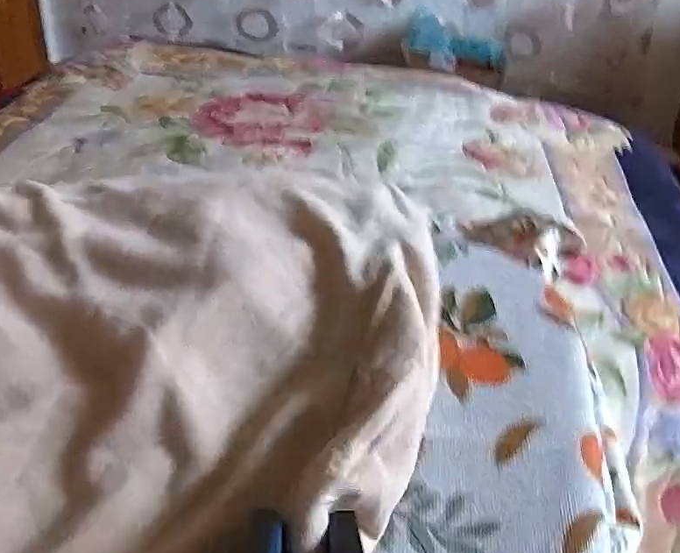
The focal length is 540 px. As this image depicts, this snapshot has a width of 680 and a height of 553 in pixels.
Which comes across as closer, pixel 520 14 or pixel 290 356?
pixel 290 356

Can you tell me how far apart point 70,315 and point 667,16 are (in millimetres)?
2078

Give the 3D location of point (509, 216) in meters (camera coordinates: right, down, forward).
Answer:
(0.281, -0.107, 0.875)

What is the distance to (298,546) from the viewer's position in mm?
104

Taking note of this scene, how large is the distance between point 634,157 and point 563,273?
57.2cm

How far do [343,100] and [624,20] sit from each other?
3.925ft

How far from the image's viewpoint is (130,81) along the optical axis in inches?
46.03

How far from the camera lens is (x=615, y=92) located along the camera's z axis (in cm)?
174.2

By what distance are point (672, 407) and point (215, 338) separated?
24.32 inches

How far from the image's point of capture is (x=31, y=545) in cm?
11.8

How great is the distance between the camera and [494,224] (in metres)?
0.853

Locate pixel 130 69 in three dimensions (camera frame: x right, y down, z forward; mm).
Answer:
(-499, -536, 1212)

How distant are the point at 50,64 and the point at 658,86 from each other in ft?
7.645

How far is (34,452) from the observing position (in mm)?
141

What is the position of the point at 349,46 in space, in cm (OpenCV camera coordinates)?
(4.3, -83.9, 184.6)

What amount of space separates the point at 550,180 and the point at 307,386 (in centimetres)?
95.9

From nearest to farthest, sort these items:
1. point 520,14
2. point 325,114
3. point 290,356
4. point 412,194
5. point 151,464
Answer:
point 151,464 → point 290,356 → point 412,194 → point 325,114 → point 520,14

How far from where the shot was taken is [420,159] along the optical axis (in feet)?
3.257

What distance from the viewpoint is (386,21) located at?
1.772m

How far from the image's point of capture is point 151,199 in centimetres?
22.0

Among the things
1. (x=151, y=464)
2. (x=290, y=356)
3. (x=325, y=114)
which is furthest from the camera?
(x=325, y=114)

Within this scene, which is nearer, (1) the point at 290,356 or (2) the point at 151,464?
(2) the point at 151,464

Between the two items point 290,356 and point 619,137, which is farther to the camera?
point 619,137
